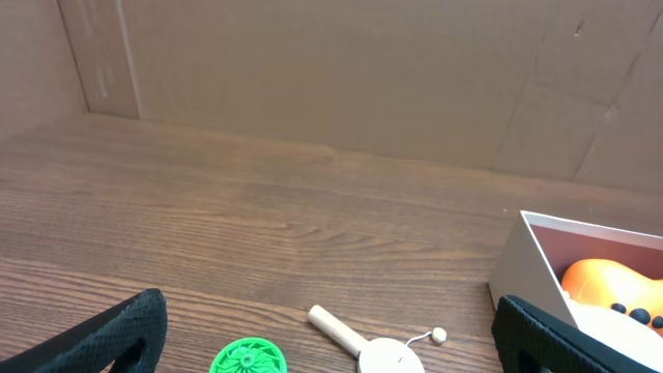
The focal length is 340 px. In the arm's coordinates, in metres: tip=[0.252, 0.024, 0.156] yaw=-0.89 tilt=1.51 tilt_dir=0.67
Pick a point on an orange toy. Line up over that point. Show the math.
Orange toy: at (602, 284)
Where the gripper would land: below the image
Error right in the image ≈ 0.238 m
Error up in the image ≈ 0.135 m
Image right, in the arm's axes = (cos(yaw), sin(yaw)) = (cos(-0.89), sin(-0.89)) = (0.629, -0.777)
Image up, in the arm's axes = (-sin(yaw), cos(yaw)) = (0.777, 0.629)
Move = error right * image right + error up * image up = 0.238 * (0.629, -0.777) + 0.135 * (0.777, 0.629) = (0.255, -0.100) m
Target = tip + move = (0.252, 0.024) + (0.255, -0.100) = (0.507, -0.076) m
Distance to move = sqrt(0.255^2 + (-0.100)^2) = 0.274 m
Lined up to begin with (within 0.02 m)? 0.274 >= 0.02, so no
